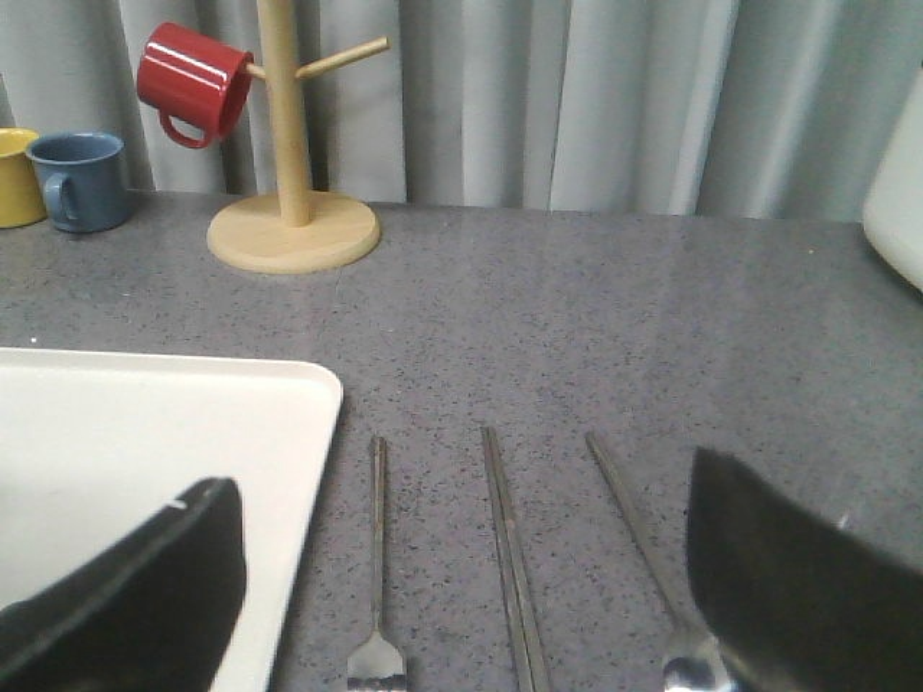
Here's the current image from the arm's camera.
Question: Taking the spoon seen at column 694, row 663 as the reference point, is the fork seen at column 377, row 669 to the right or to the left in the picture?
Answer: Left.

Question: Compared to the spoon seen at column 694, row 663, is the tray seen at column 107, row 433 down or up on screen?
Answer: Up.

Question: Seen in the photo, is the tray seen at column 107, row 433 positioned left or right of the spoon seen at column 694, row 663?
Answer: Left.

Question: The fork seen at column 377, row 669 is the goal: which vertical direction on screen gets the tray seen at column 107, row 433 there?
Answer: Down.

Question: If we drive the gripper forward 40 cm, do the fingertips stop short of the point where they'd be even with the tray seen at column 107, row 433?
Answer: No.

